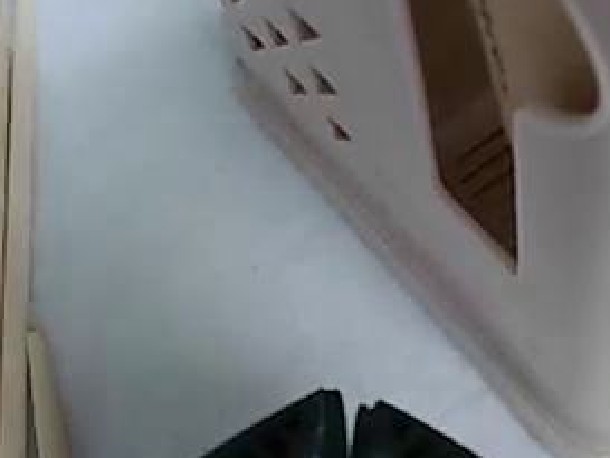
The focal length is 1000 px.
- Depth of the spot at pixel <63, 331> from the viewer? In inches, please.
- 9.0 inches
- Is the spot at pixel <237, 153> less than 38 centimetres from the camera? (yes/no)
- yes
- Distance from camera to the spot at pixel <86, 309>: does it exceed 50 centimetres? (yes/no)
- no
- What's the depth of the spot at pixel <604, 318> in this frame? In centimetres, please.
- 13.6 centimetres
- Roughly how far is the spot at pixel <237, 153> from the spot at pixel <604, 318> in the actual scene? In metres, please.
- 0.127 metres
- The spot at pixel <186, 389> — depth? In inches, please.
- 8.5 inches
